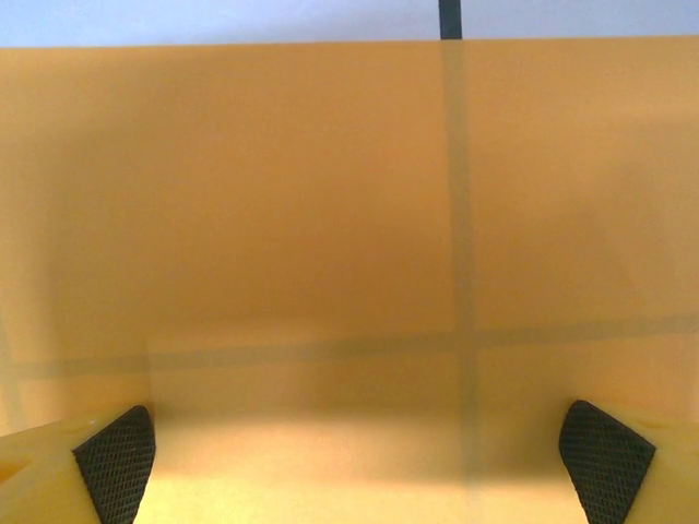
[request] distance camera the point at (150, 487)
Measure in meters. Just the number.
[reply] 0.097
[request] distance camera the point at (117, 250)
Measure in meters. Just the number.
[reply] 0.087
[request] distance camera the point at (659, 340)
Measure in meters. Just the number.
[reply] 0.087
[request] distance camera the point at (466, 183)
Measure in meters. Just the number.
[reply] 0.083
[request] distance camera the point at (135, 405)
Measure in meters. Just the number.
[reply] 0.094
[request] distance camera the point at (393, 316)
Measure in meters. Just the number.
[reply] 0.088
